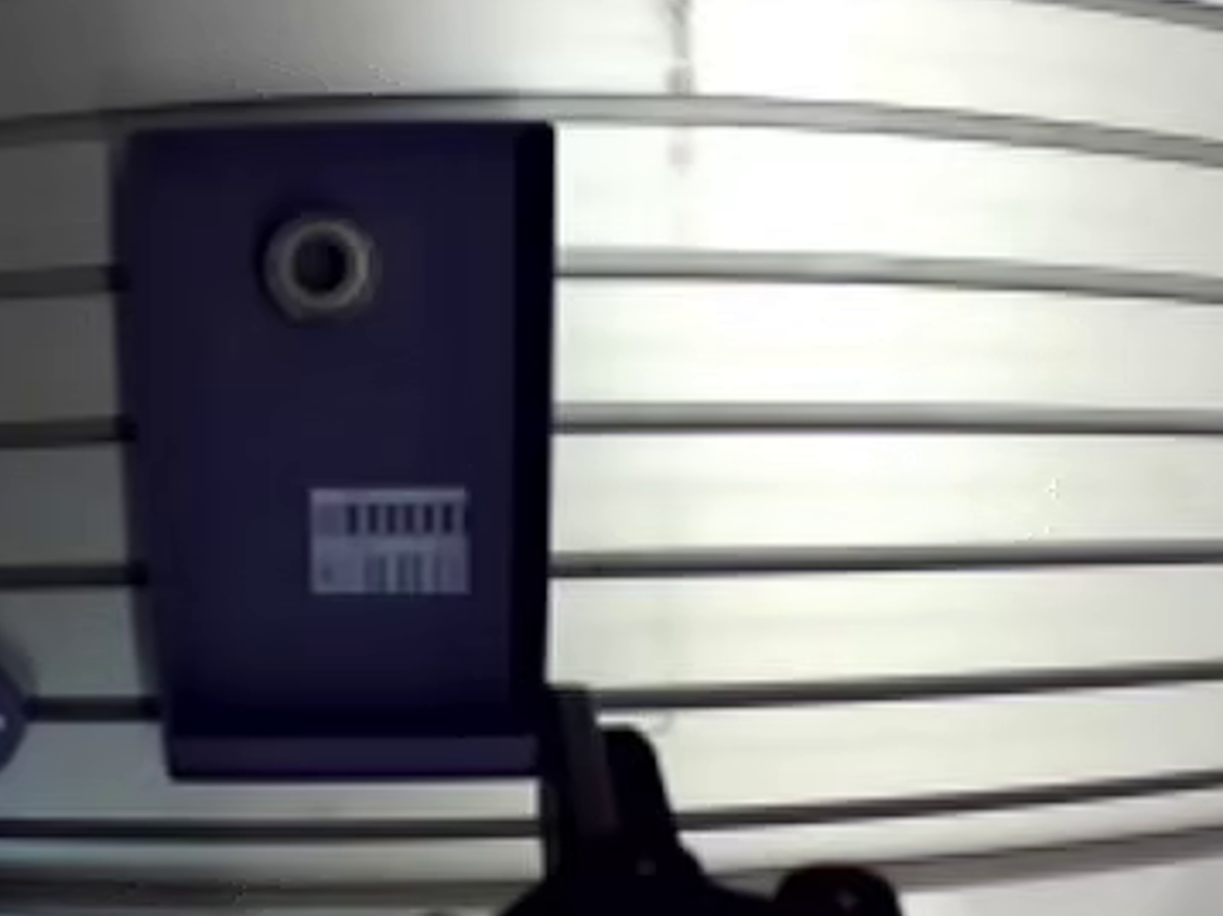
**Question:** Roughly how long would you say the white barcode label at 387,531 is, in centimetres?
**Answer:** 5.1

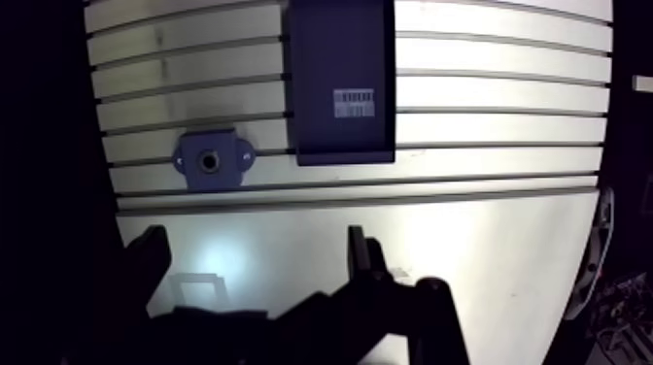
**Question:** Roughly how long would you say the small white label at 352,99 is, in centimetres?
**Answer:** 5.0

